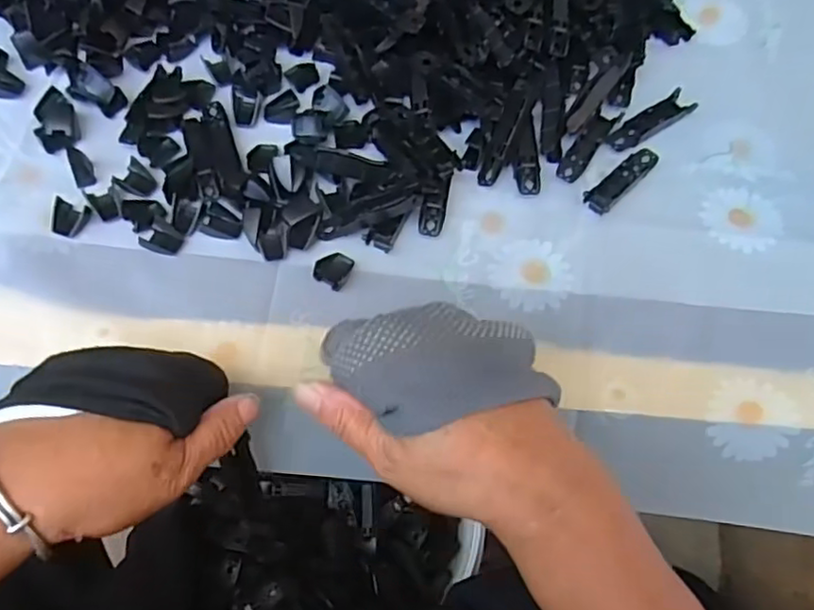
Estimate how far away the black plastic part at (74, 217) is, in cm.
38.4
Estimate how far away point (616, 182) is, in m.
0.396
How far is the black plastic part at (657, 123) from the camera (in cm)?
41.4
